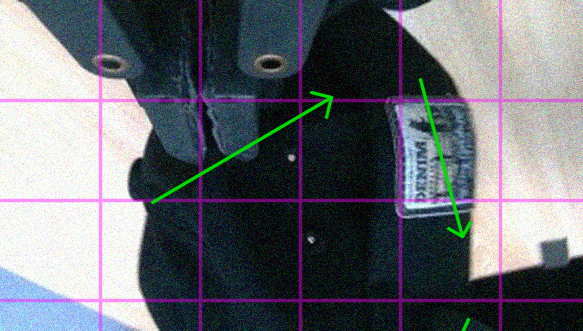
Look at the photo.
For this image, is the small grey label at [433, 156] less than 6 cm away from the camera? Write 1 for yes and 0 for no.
0
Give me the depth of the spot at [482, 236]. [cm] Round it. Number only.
39
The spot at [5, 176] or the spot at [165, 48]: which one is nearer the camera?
spot at [165, 48]
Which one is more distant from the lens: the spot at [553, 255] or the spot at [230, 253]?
spot at [553, 255]
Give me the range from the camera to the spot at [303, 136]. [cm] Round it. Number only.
11
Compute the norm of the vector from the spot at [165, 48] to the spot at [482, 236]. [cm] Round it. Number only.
38
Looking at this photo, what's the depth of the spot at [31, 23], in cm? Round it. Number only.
23
